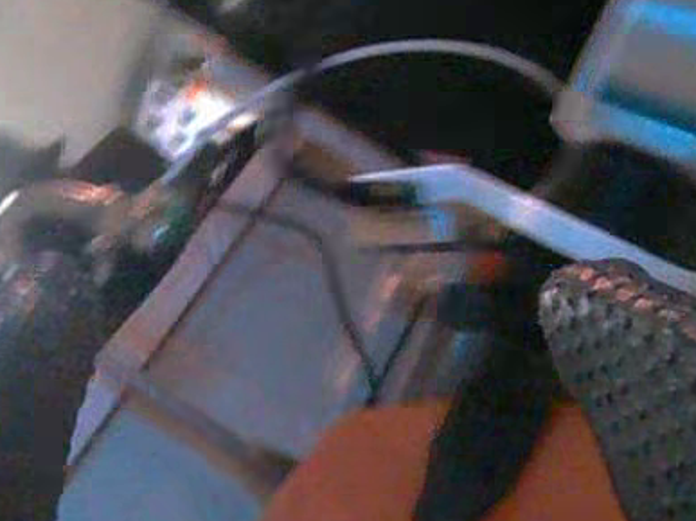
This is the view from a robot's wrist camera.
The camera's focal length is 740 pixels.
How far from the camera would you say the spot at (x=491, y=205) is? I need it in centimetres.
21.9
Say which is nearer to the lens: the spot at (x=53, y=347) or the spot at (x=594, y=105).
spot at (x=53, y=347)
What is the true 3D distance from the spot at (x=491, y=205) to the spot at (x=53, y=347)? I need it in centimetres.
16.0
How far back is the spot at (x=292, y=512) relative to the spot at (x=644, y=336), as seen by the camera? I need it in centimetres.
20.2
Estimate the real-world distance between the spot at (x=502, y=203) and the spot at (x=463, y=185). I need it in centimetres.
1.4
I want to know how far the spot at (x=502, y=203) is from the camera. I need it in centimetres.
21.7
